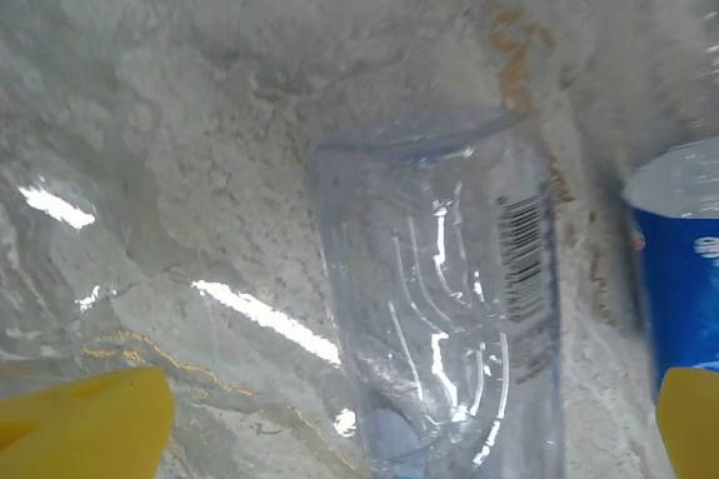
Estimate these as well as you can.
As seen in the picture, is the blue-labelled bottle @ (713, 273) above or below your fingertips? above
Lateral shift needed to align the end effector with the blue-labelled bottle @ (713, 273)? right: 76mm
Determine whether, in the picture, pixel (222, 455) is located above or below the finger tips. below
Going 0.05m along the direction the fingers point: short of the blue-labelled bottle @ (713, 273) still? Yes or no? no
